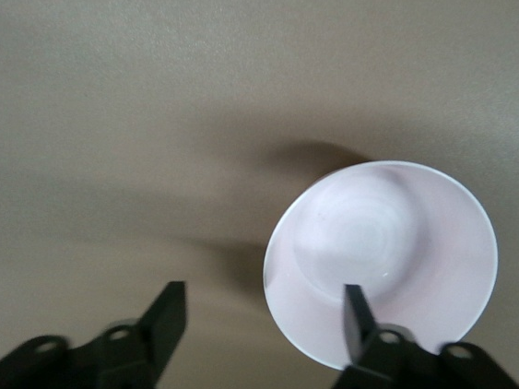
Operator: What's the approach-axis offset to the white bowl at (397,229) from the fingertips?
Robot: It's 5.8 cm.
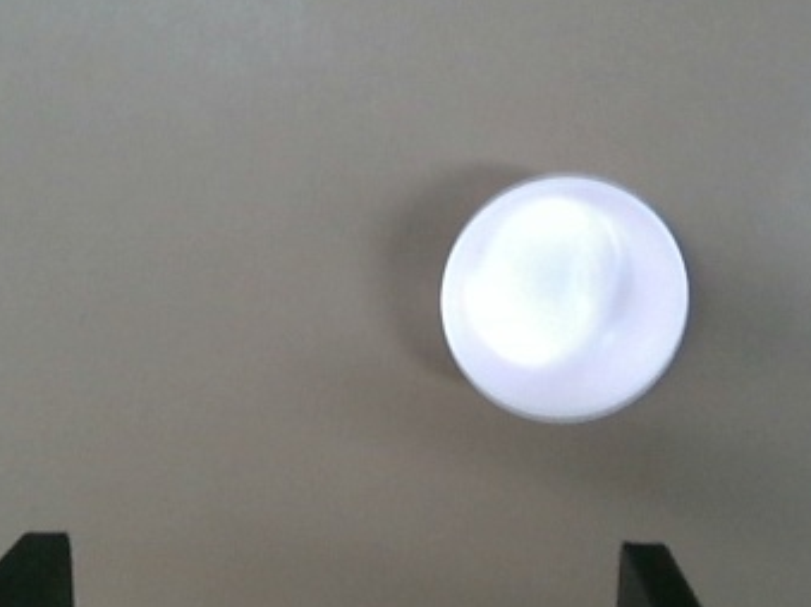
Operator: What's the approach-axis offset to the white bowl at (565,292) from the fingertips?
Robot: It's 32.8 cm.
